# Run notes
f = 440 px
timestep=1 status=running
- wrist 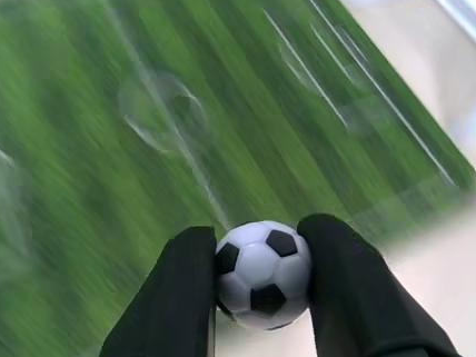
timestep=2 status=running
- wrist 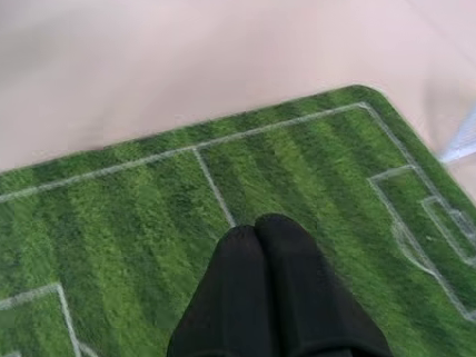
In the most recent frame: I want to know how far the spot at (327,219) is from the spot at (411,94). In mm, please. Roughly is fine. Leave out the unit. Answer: 113
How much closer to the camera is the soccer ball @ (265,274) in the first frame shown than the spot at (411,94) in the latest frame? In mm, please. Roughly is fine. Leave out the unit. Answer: 184
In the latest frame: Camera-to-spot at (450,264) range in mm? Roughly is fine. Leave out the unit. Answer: 199
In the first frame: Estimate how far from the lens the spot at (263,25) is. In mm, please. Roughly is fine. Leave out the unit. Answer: 249
